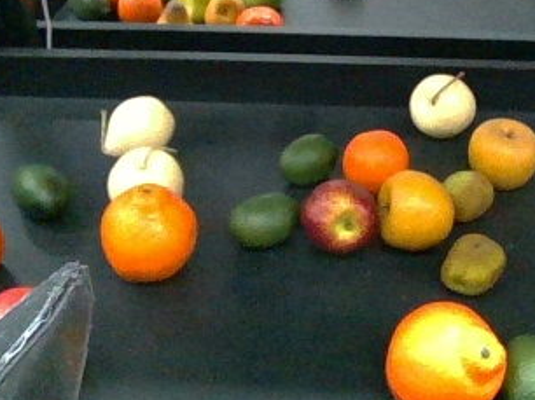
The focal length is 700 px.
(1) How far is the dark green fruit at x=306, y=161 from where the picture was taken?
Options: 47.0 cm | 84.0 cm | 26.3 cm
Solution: 84.0 cm
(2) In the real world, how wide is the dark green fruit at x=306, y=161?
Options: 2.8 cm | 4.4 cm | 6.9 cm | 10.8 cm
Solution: 6.9 cm
